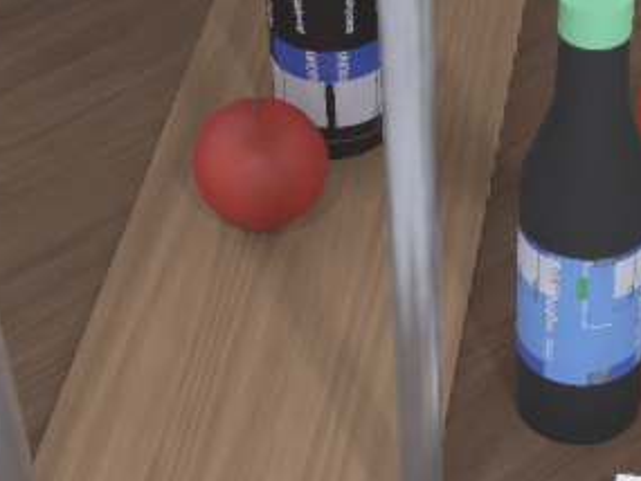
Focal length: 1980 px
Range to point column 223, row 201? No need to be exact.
1014 mm
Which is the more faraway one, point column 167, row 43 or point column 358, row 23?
point column 167, row 43
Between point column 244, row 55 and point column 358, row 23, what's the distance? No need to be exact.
152 mm
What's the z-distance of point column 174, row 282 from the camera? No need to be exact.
1017 mm
